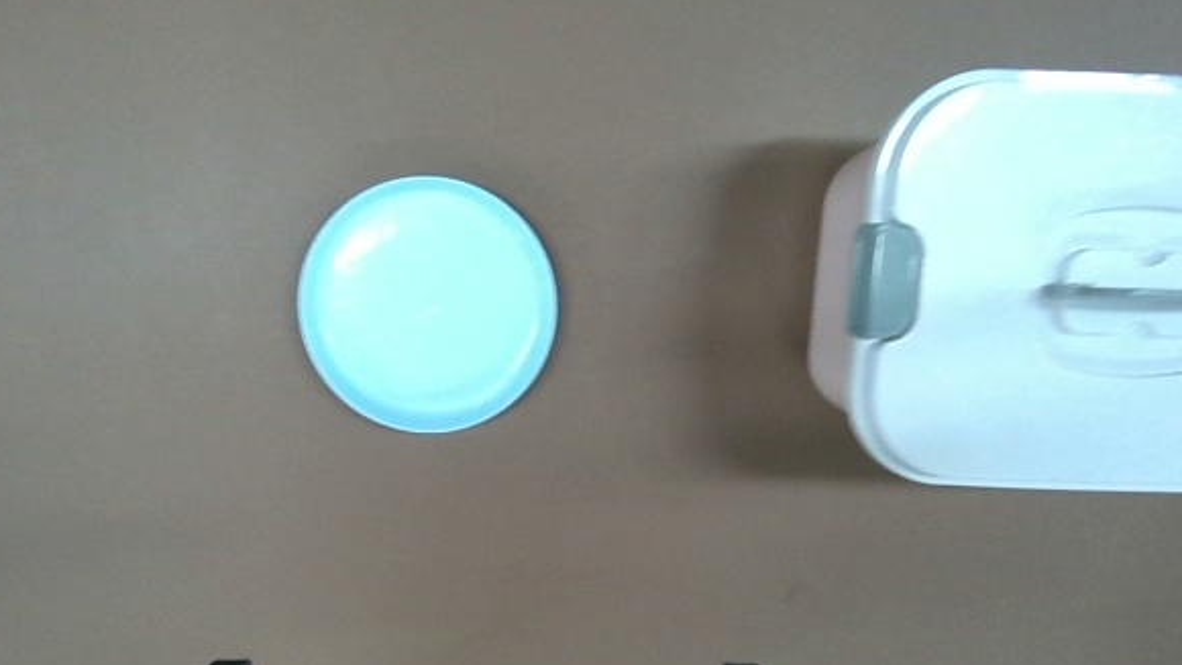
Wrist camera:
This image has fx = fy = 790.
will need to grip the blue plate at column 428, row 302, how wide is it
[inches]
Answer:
Around 7.5 inches, I'd say.
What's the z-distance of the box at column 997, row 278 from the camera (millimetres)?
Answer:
Its depth is about 450 millimetres.
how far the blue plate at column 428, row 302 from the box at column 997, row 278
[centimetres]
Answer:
About 37.0 centimetres, straight-line.
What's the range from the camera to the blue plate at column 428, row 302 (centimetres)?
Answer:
It's roughly 58.5 centimetres from the lens.
